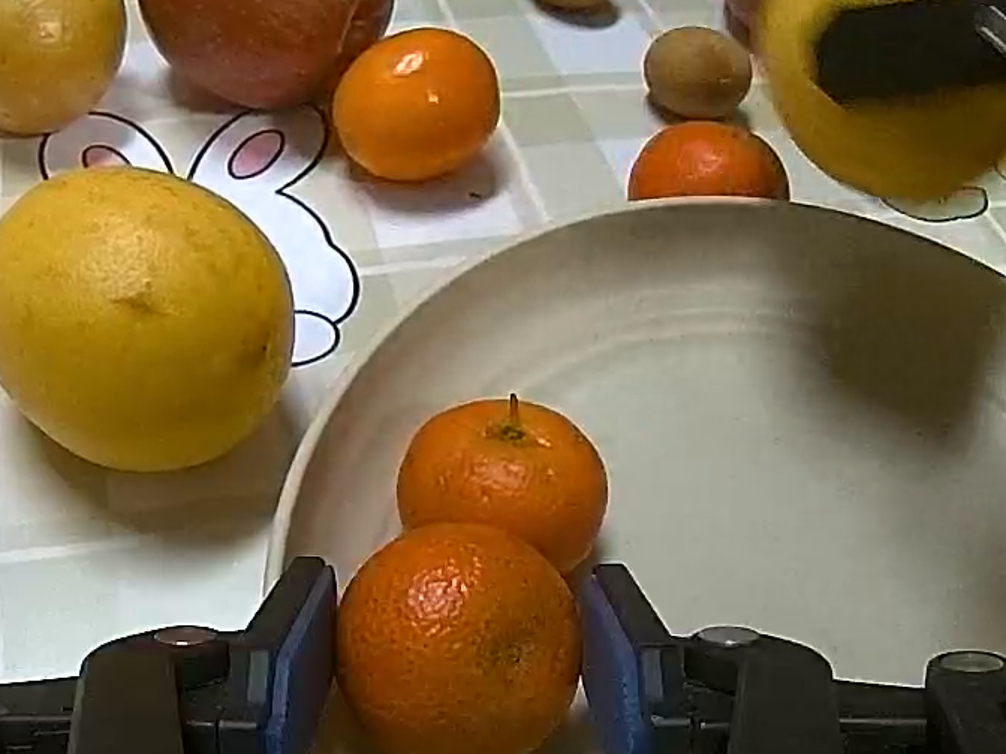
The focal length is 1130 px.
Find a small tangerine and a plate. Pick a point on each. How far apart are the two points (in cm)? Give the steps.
Small tangerine: pixel (416, 102), depth ≈ 24.1 cm
Plate: pixel (788, 331), depth ≈ 22.8 cm
Gap across the image ≈ 9.2 cm
Depth gap = 24.1 - 22.8 = 1.3 cm
Total distance = sqrt(gap across the image^2 + depth gap^2) = sqrt(9.2^2 + 1.3^2) = 9.3 cm
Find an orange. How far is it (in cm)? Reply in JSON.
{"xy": [461, 648], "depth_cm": 13.7}
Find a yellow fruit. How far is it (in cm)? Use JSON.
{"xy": [35, 35], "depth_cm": 23.4}
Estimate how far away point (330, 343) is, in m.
0.223
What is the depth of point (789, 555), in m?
0.195
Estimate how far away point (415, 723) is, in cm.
13.8
